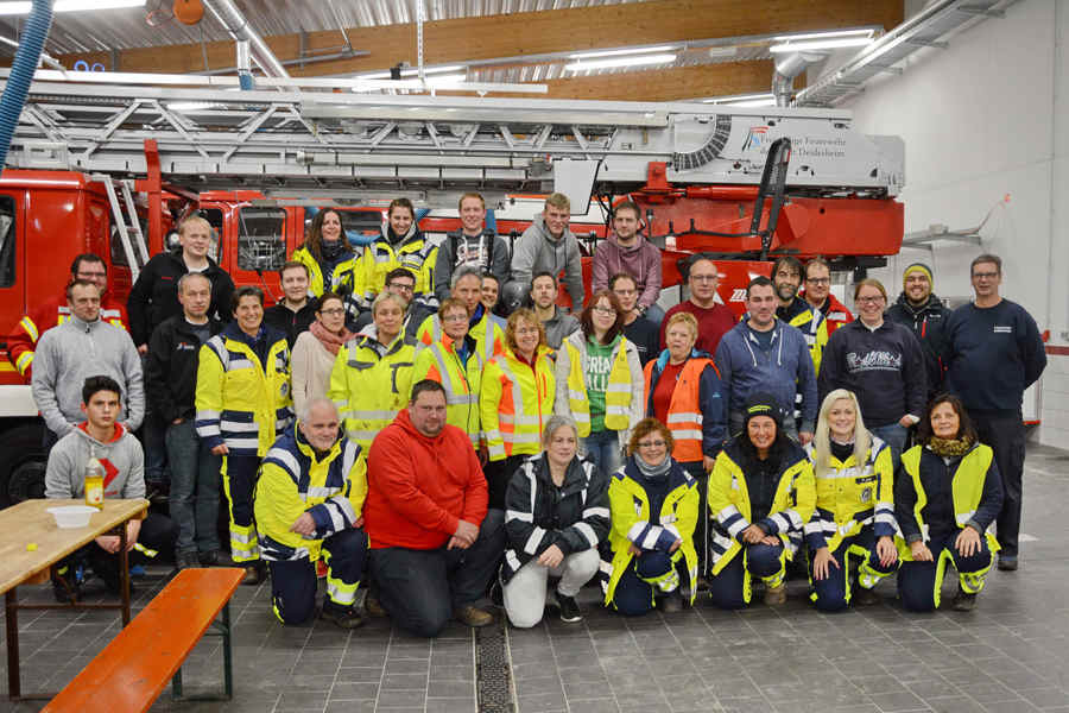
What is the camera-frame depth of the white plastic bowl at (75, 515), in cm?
343.8
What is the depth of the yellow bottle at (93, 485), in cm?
381.1
